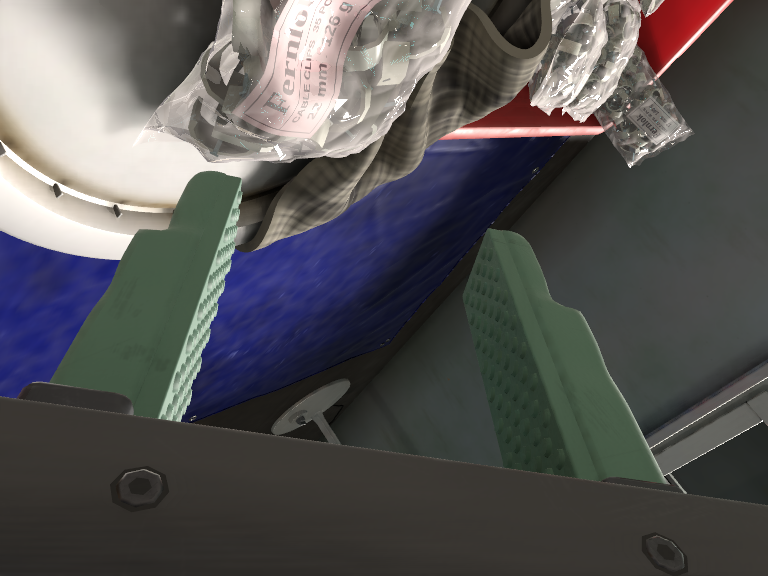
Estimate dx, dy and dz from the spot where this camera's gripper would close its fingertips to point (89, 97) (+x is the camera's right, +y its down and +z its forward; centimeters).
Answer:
(-10.0, -5.7, 8.4)

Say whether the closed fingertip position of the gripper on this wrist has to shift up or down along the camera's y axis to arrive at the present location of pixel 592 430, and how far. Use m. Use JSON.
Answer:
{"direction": "down", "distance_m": 0.032}

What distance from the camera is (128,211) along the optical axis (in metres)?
0.302

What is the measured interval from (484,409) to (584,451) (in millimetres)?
2245

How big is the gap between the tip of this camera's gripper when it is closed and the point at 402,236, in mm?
1411

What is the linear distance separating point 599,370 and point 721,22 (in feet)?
5.691

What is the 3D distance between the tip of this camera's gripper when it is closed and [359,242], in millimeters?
1291

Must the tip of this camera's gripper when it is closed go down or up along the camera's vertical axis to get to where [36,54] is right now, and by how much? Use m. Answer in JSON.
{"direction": "up", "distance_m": 0.064}

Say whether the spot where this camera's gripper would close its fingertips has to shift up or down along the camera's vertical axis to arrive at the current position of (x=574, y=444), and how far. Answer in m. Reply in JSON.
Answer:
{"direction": "down", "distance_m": 0.034}

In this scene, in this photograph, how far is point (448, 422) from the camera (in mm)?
2410

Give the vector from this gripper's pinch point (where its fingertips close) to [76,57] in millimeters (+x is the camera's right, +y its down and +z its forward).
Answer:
(-97, -66, 68)

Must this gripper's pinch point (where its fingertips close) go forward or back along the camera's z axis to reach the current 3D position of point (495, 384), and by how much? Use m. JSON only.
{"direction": "back", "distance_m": 0.026}

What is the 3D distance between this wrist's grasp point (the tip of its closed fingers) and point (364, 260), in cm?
139.1

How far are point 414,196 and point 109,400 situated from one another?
1.353 meters

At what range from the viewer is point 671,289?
175.4 centimetres

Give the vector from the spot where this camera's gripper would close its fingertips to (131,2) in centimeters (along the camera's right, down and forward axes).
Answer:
(-7.7, -8.3, 6.3)

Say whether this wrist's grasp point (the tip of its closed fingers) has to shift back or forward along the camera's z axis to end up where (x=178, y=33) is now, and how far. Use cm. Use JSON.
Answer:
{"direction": "forward", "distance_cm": 8.5}

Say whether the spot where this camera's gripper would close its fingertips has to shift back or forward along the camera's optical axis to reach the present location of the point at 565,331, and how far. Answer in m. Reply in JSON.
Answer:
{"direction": "back", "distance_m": 0.033}

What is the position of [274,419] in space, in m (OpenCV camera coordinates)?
(-0.374, 0.449, 2.245)

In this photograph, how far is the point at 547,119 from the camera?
2.579ft
